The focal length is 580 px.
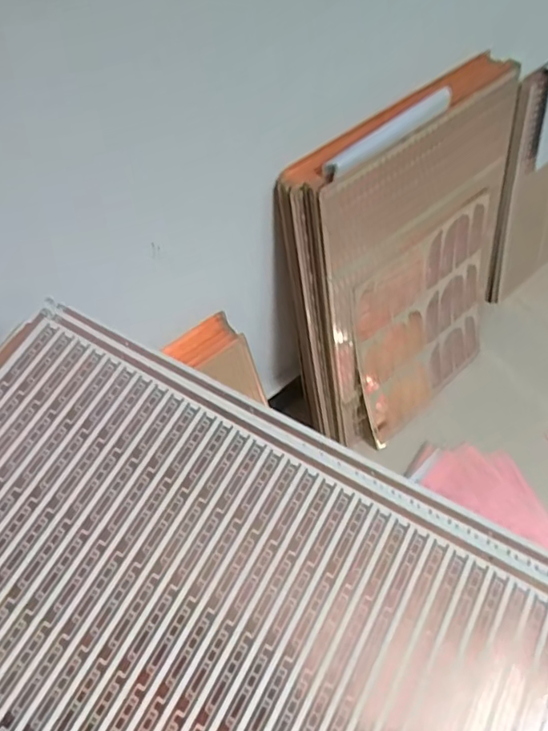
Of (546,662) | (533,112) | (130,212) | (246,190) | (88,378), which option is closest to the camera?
(546,662)

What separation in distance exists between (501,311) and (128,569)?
1.246 meters

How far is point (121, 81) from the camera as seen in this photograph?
0.379 meters

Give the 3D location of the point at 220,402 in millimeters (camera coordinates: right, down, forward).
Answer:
(-35, 24, 378)

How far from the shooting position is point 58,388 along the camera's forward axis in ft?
1.230

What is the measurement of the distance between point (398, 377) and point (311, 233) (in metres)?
0.442

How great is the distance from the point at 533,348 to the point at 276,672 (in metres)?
1.246

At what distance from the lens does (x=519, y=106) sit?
3.392 ft

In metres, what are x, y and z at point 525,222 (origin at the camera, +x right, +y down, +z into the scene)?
(0.603, -0.342, 1.382)

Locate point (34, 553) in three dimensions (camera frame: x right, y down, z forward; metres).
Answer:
(-0.138, 0.108, 0.333)

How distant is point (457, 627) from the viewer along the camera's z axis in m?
0.326

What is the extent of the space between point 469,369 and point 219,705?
1.102 meters

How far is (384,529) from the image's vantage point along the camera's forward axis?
34.7cm

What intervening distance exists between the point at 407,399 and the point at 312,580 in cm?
90.4

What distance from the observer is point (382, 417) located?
123.4cm

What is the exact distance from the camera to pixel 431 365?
1.186 metres

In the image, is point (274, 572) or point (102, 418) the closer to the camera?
point (274, 572)

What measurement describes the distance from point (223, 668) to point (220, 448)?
0.123 metres

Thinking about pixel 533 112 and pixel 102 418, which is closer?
pixel 102 418

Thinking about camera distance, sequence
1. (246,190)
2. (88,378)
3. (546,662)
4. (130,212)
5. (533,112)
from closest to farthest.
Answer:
(546,662) → (88,378) → (130,212) → (246,190) → (533,112)

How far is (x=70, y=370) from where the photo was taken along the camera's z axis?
14.95 inches

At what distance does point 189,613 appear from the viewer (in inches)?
12.73

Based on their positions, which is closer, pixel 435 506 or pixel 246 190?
pixel 435 506
